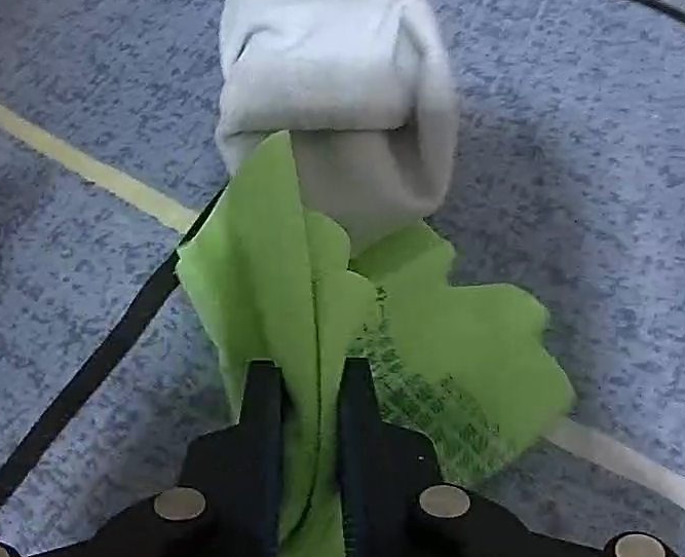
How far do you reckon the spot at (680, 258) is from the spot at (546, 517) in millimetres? 78
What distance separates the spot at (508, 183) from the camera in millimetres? 163
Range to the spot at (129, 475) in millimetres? 126
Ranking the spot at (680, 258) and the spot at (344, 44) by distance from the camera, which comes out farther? spot at (680, 258)
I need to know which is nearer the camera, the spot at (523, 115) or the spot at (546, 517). spot at (546, 517)
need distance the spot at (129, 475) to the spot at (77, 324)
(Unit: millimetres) 39
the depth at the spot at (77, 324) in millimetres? 141
